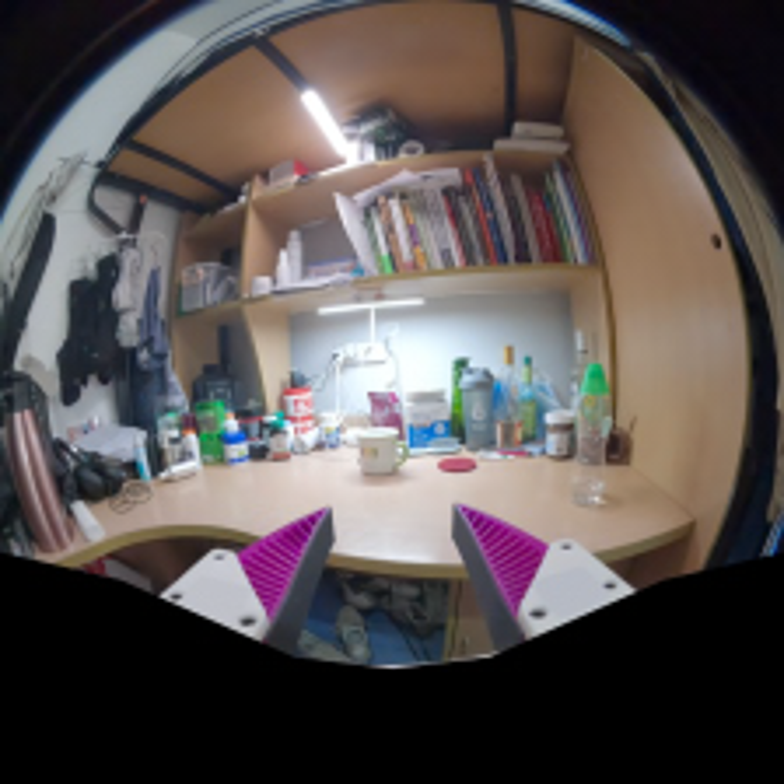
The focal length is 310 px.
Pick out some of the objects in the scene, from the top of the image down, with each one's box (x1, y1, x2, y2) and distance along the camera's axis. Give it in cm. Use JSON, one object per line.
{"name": "book", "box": [483, 154, 514, 262], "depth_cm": 62.9}
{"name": "book", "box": [500, 178, 532, 262], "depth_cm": 63.9}
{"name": "book", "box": [525, 186, 556, 262], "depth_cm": 64.1}
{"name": "book", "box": [388, 192, 416, 273], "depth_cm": 71.9}
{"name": "green glass bottle", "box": [518, 357, 536, 441], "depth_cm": 77.9}
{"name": "clear plastic bottle", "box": [570, 364, 612, 508], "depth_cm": 39.4}
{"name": "gray shaker bottle", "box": [458, 368, 494, 452], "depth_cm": 75.2}
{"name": "white mug", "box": [357, 427, 410, 476], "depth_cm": 65.7}

